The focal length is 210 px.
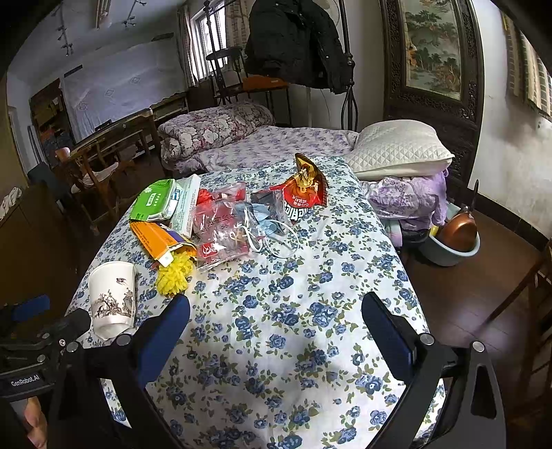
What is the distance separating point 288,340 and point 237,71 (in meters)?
2.42

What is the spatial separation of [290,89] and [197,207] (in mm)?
1747

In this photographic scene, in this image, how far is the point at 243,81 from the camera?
1475 mm

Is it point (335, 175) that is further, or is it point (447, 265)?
point (447, 265)

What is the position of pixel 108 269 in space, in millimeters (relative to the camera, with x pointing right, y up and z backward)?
(-205, -42, -197)

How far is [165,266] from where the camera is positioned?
201mm

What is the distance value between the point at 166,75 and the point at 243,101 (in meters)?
2.03

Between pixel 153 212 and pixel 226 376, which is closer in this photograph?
pixel 226 376

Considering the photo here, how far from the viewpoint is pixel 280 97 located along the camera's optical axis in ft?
5.30

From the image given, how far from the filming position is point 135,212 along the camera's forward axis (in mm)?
243

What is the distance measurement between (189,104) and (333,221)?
3586 mm

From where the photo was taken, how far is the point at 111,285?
0.19 meters

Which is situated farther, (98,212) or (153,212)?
(98,212)

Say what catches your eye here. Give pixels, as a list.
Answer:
- looped white cord [276, 241]

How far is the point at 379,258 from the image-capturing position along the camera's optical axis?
221 mm

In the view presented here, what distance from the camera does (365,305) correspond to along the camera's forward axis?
0.10 m

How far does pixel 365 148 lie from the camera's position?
23.17 inches

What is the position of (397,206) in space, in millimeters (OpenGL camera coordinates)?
(303, 75, -471)
